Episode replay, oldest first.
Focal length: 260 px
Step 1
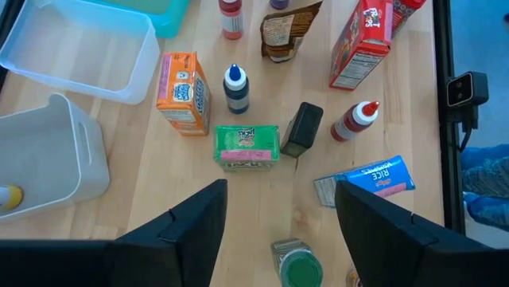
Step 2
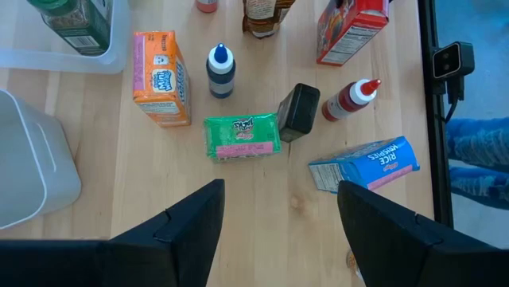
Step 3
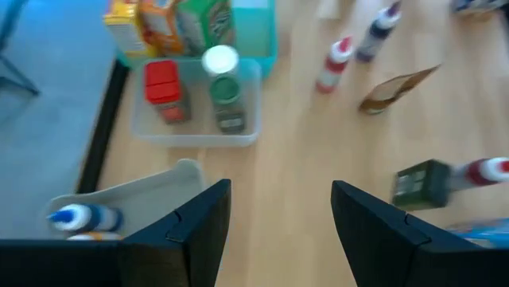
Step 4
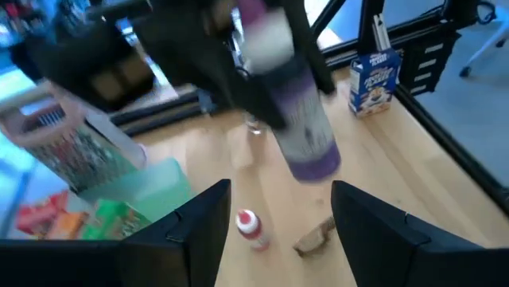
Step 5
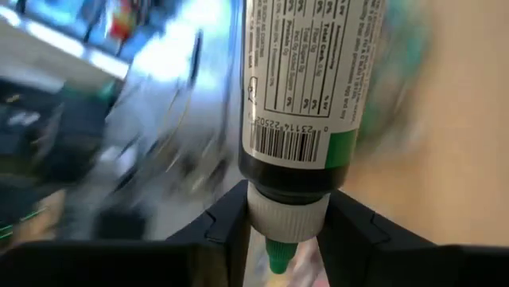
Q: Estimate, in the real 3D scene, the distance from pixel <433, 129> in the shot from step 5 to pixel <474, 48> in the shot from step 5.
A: approximately 4.8 in
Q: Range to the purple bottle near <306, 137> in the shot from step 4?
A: approximately 6.1 in
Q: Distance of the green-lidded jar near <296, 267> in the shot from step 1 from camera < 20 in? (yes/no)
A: yes
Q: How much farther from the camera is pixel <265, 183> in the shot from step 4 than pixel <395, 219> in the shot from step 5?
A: 5.1 in
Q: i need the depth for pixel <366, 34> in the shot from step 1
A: approximately 12.2 in
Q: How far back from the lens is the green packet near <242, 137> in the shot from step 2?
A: approximately 9.6 in
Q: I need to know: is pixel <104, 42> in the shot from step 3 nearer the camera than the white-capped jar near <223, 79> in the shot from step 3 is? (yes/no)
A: no
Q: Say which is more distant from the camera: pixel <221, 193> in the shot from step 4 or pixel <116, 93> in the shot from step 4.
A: pixel <116, 93> in the shot from step 4
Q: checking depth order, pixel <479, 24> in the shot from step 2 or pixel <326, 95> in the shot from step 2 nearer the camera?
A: pixel <326, 95> in the shot from step 2
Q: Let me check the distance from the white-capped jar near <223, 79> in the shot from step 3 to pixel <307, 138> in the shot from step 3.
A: approximately 6.8 in
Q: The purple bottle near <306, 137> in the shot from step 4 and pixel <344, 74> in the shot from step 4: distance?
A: approximately 20.8 in
